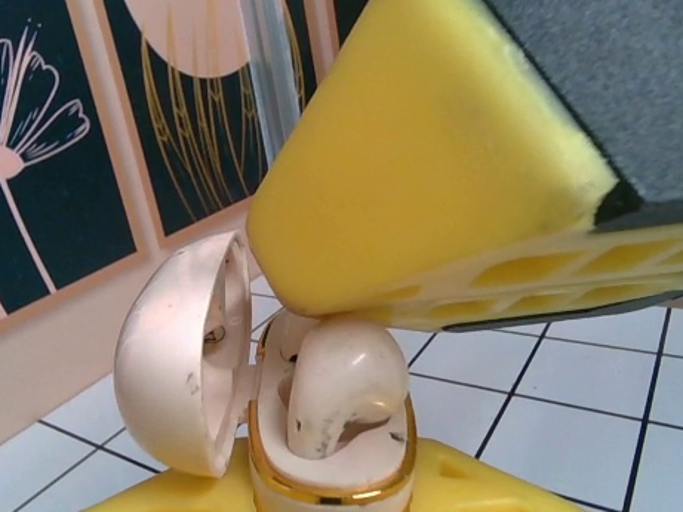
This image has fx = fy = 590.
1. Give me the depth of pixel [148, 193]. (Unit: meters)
0.655
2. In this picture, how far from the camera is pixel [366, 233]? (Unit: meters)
0.060
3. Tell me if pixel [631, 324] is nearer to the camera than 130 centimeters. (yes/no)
yes
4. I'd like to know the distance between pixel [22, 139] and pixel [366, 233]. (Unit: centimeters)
56.5
